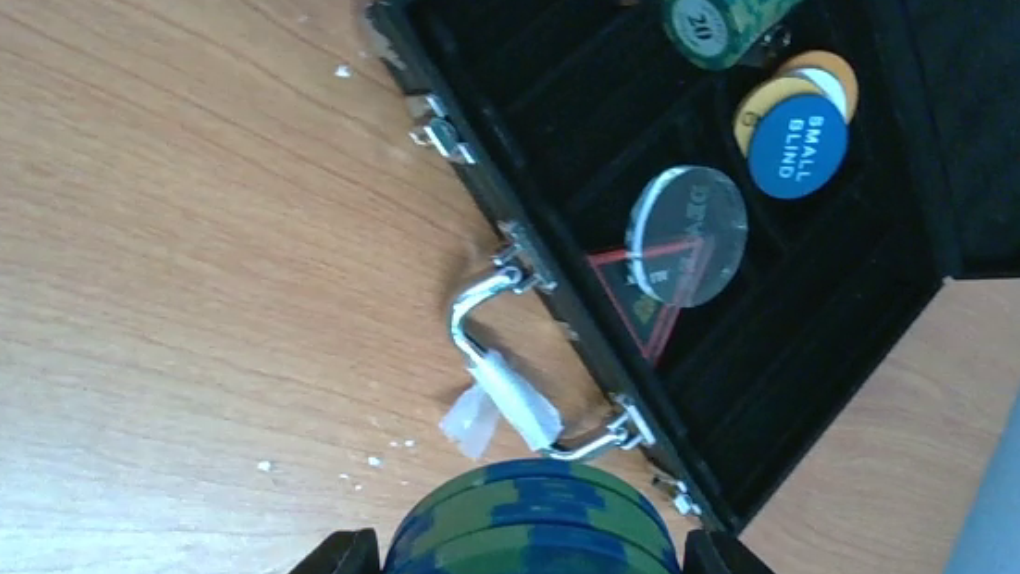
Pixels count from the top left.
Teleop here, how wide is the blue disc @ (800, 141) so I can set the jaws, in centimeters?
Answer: 4.8 centimeters
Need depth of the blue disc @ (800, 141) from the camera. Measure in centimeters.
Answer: 33.2 centimeters
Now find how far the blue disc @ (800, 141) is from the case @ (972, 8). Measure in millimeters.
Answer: 92 millimeters
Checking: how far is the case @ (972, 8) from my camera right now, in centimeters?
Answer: 31.7 centimeters
